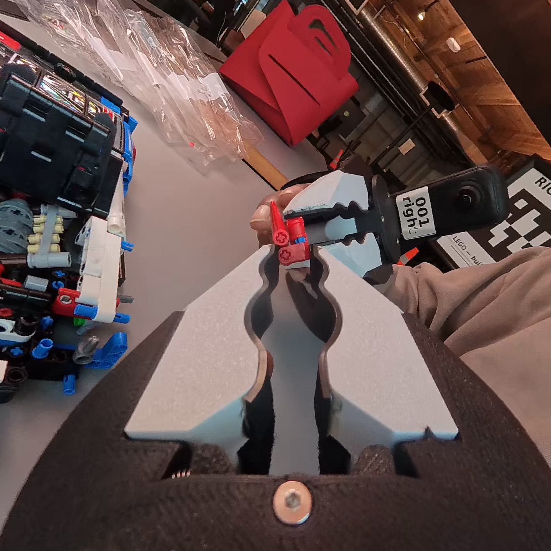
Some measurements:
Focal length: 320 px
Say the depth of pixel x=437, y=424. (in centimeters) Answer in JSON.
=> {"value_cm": 6.3}
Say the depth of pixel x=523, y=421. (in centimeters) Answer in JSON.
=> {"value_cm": 23.8}
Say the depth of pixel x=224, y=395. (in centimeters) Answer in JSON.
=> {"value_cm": 7.1}
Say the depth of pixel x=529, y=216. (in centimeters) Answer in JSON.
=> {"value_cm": 70.7}
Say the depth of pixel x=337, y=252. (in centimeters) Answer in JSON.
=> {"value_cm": 17.5}
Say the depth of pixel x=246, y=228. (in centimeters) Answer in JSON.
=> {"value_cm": 44.8}
